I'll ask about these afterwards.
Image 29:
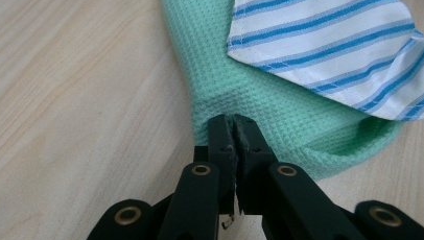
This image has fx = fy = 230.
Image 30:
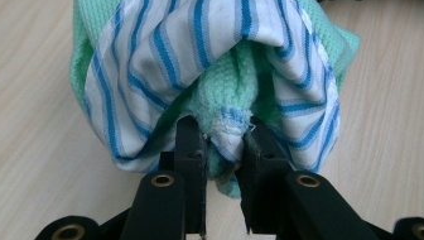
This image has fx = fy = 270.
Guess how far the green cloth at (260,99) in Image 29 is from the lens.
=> It's about 9.8 cm away.
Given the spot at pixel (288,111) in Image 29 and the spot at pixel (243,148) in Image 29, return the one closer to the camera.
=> It's the spot at pixel (243,148) in Image 29.
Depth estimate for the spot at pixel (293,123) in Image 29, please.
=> Approximately 9.7 cm.
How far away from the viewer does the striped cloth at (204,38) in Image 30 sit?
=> The striped cloth at (204,38) in Image 30 sits about 7.1 cm away.
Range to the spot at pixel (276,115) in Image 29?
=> I'd say 9.8 cm.
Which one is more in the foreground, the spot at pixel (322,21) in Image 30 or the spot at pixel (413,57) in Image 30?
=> The spot at pixel (322,21) in Image 30 is nearer the lens.
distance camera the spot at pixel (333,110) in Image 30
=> The spot at pixel (333,110) in Image 30 sits about 9.8 cm away.
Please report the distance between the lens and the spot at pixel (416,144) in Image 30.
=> I'd estimate 25.3 cm.
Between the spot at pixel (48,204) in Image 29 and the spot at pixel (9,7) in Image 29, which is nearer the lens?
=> The spot at pixel (48,204) in Image 29, by the look of it.
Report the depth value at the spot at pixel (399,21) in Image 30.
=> Around 30.2 cm.
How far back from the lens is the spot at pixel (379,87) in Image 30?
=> I'd estimate 26.7 cm.
